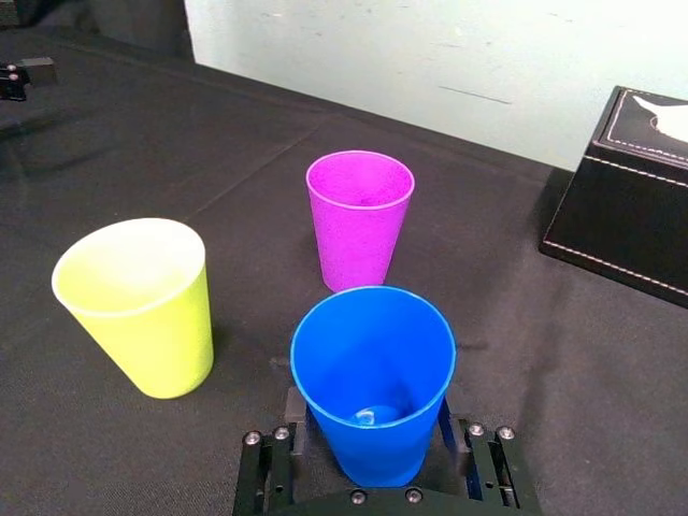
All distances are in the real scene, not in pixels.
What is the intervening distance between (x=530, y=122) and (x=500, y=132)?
50 mm

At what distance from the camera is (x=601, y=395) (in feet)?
0.802

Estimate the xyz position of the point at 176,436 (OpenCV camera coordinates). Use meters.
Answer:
(-0.088, 0.088, 0.215)

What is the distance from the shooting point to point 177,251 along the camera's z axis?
0.695 feet

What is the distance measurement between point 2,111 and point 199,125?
22.1cm

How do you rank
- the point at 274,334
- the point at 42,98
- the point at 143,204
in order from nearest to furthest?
the point at 274,334 → the point at 143,204 → the point at 42,98

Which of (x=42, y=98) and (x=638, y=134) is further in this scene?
(x=42, y=98)

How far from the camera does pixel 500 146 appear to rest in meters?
0.715

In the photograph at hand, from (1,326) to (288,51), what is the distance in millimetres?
735

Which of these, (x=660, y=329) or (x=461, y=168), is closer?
(x=660, y=329)

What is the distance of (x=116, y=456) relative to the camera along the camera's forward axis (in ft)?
0.678

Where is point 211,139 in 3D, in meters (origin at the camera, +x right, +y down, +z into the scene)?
(-0.144, -0.132, 0.444)

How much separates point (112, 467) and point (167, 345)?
0.070 meters

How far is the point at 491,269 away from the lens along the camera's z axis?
1.045ft

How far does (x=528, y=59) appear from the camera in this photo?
2.027 feet

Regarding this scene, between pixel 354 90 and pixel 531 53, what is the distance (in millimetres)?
318

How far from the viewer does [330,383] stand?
0.185 metres

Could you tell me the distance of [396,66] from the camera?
729 mm

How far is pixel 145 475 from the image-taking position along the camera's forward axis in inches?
7.91

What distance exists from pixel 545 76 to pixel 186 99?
506mm

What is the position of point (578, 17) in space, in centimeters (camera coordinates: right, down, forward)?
(30.8, -33.0, 56.0)

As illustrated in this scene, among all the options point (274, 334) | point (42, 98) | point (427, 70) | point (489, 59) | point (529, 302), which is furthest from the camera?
point (427, 70)

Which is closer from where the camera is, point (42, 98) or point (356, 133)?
point (356, 133)
